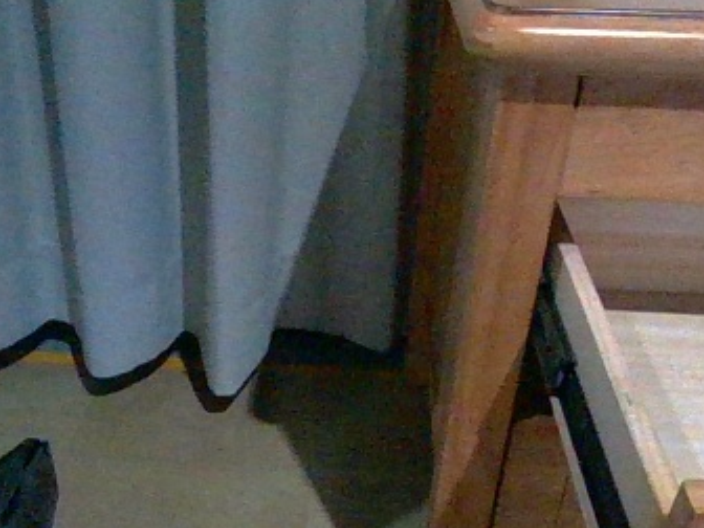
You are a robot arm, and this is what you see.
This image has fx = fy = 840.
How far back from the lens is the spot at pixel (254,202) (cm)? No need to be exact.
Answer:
78
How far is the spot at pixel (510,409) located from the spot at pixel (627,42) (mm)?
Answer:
217
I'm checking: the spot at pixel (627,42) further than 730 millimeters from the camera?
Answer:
no
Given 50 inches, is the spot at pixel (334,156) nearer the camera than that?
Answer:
yes
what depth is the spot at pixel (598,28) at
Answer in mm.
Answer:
374
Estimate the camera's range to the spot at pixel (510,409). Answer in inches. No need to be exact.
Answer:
19
